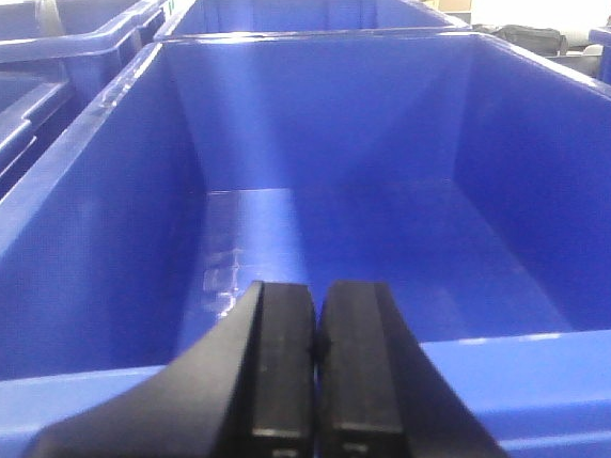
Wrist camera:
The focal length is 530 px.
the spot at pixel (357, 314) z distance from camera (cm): 11
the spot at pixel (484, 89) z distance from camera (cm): 52
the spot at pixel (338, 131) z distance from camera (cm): 57
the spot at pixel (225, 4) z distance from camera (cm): 85
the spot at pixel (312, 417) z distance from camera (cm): 8
